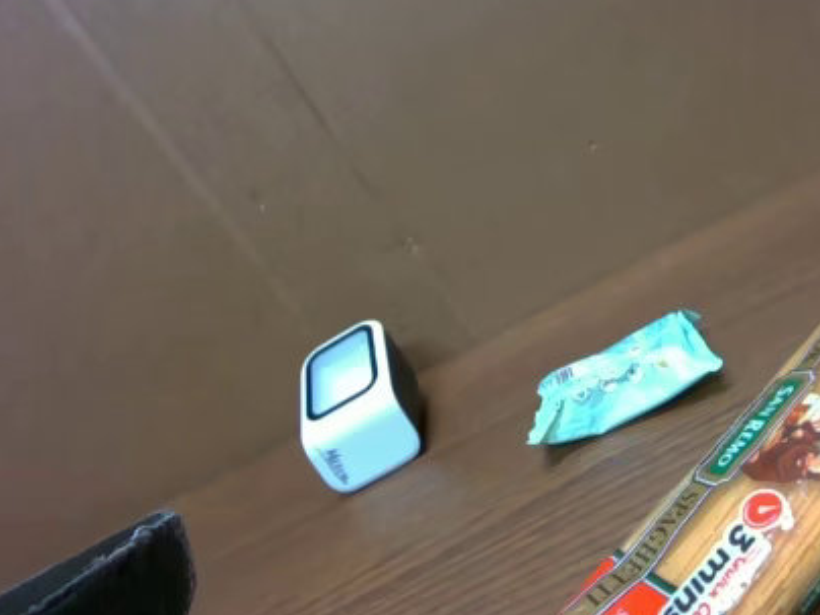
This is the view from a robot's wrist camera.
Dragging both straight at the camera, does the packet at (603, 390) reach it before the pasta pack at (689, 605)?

No.

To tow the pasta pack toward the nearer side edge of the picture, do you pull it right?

Yes.

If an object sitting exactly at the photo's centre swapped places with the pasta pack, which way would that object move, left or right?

Right.

